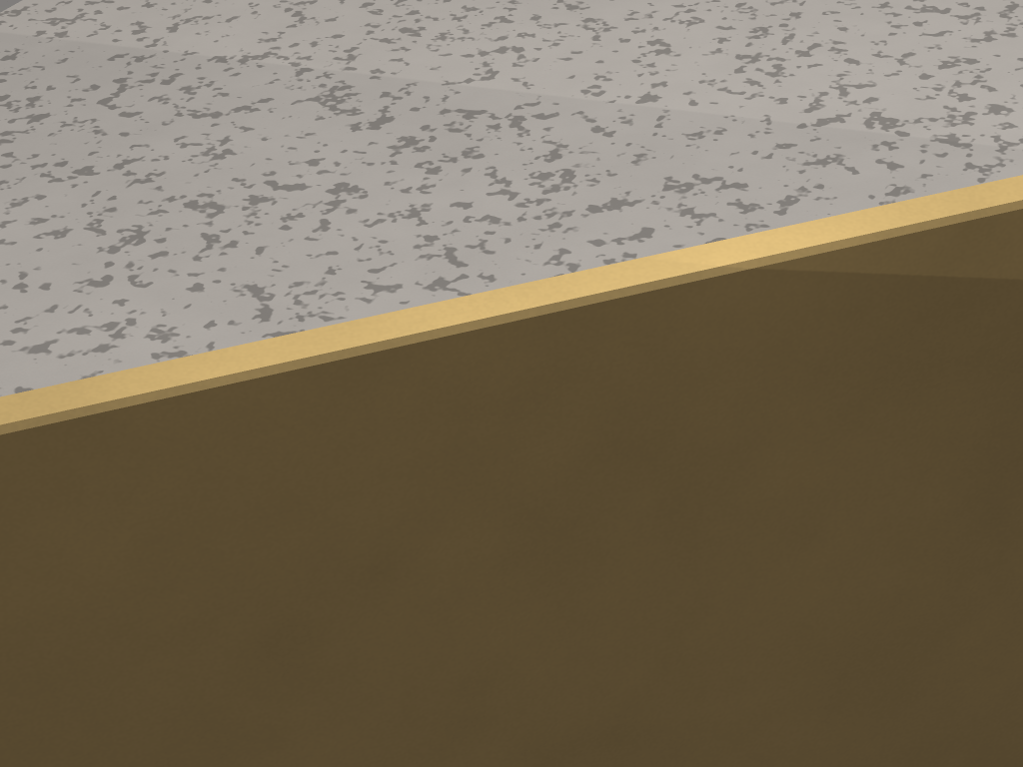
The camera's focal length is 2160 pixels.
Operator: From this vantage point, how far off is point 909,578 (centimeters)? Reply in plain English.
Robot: The z-distance from the camera to point 909,578 is 40.6 centimetres.
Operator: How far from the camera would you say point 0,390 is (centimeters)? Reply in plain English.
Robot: The distance between the lens and point 0,390 is 74.3 centimetres.
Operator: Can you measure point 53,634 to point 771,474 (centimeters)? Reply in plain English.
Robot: The real-world distance between point 53,634 and point 771,474 is approximately 12.4 centimetres.
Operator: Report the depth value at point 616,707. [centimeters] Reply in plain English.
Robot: The estimated depth of point 616,707 from the camera is 40.3 centimetres.
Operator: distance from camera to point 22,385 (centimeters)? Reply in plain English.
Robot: The range from the camera to point 22,385 is 74.5 centimetres.
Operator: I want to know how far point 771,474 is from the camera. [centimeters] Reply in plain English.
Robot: From the viewpoint of this photo, point 771,474 is 37.4 centimetres away.
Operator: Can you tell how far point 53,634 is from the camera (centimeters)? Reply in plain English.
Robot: Seen from the camera, point 53,634 lies at a depth of 34.2 centimetres.
